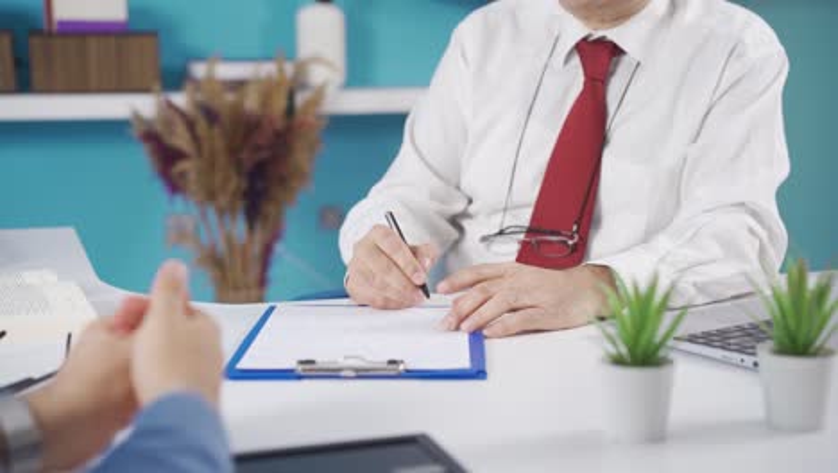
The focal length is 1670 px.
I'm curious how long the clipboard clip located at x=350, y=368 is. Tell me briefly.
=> 9 centimetres, roughly.
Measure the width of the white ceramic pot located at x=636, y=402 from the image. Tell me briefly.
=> I'd say 6 centimetres.
